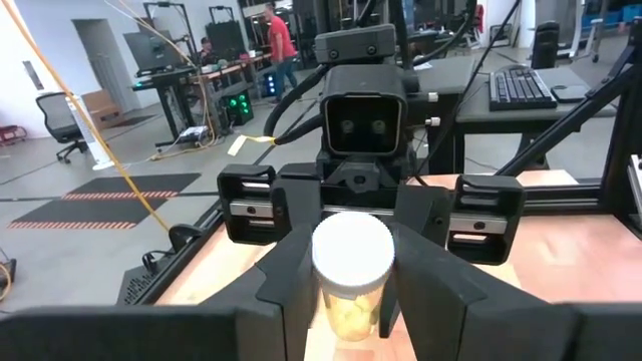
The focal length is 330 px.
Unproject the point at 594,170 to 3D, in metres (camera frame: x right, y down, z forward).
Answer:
(1.807, -0.089, 2.143)

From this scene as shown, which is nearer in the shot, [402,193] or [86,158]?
[402,193]

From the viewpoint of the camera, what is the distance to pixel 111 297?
1.85 m

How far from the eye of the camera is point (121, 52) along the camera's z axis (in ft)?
18.42

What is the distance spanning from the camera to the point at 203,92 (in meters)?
4.09

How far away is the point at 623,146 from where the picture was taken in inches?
19.13

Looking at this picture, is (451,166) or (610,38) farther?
(610,38)

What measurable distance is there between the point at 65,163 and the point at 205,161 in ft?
7.92

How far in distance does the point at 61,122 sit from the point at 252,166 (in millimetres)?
5506

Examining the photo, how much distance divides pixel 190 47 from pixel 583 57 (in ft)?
16.02

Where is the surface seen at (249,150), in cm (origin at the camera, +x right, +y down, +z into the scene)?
(-85.9, -38.6, 376.4)

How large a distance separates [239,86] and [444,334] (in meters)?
5.10

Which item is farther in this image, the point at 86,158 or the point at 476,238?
the point at 86,158

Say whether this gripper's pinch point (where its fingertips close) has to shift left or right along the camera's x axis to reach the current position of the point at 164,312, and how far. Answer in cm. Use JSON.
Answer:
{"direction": "left", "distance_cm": 2.8}

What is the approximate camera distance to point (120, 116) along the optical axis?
18.801ft

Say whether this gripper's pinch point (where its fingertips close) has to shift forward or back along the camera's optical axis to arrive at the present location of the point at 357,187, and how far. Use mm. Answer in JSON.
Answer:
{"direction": "forward", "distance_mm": 91}

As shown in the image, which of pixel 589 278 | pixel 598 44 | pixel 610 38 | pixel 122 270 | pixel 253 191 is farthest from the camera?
pixel 610 38

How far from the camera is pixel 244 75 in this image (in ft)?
16.89

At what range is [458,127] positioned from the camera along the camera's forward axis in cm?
90.7

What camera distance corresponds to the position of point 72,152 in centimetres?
497.6

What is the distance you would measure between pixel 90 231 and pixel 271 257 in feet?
10.45

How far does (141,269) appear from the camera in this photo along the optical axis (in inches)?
41.23

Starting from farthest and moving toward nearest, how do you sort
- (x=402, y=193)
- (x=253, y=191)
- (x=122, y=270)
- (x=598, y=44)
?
(x=598, y=44), (x=122, y=270), (x=253, y=191), (x=402, y=193)

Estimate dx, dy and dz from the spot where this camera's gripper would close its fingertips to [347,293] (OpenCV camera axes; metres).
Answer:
(-0.003, 0.012, -0.016)

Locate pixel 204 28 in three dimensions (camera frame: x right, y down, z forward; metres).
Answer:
(-1.821, -2.375, 4.920)

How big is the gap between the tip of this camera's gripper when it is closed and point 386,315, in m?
0.04

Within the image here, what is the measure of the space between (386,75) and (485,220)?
0.10 m
